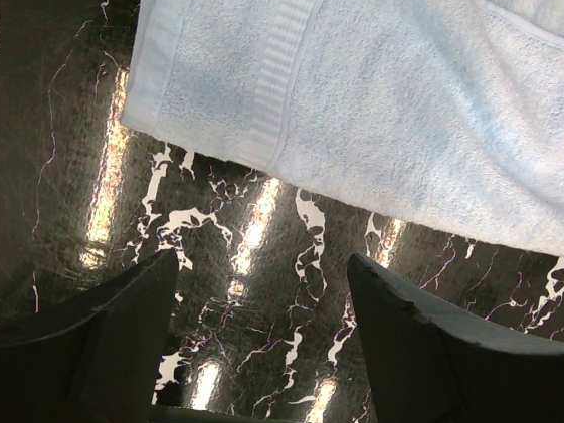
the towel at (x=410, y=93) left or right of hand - Right
